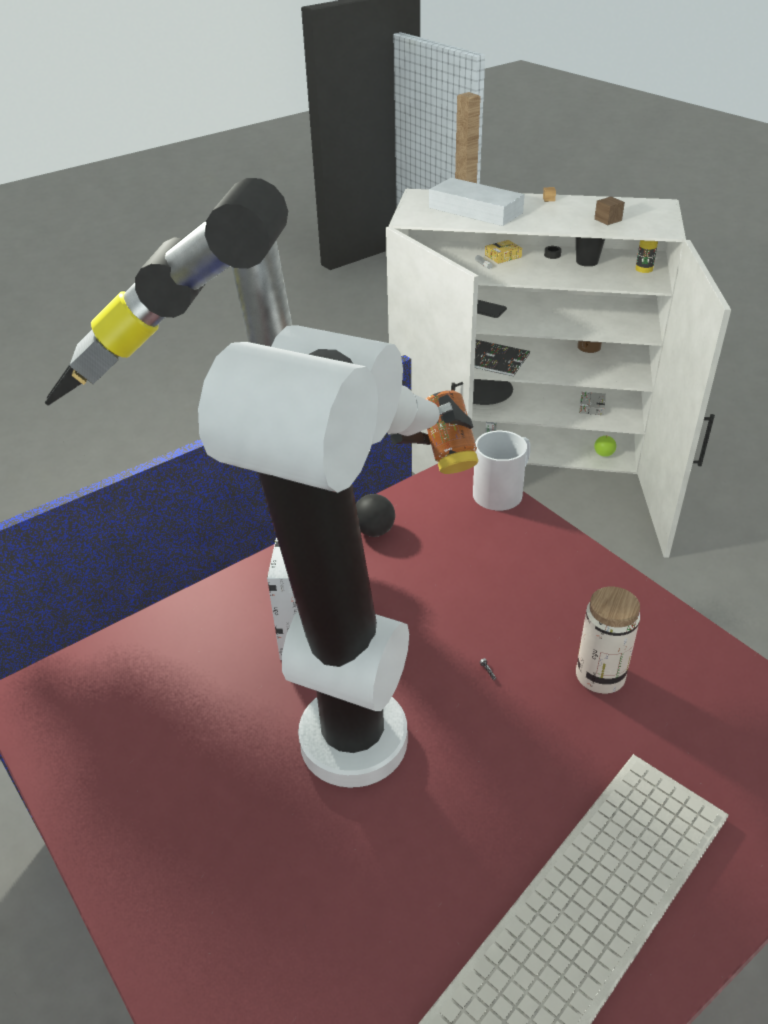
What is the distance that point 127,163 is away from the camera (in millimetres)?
5023

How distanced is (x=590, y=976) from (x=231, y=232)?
0.923 metres

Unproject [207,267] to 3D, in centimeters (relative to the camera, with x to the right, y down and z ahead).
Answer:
(-22.9, -31.8, 113.5)

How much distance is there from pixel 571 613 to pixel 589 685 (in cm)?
15.0

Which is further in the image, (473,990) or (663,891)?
(663,891)

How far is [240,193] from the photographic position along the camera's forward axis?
104.6 cm

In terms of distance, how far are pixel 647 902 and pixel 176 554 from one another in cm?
97.8

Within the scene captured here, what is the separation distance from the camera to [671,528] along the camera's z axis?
2.329 metres

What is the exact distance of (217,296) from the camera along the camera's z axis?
3693 millimetres

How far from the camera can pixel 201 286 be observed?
4.065 ft

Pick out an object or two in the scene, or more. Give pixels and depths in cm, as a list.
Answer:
- jar (608, 639): 114.2 cm

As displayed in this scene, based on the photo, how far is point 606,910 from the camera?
3.183 feet

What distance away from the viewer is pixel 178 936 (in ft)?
3.208

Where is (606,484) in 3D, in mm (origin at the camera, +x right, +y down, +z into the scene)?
(676, -84, 2653)

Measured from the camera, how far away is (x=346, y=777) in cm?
109.8

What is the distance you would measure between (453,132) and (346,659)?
9.674 feet

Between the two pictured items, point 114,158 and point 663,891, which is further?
point 114,158

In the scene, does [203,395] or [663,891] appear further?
[663,891]
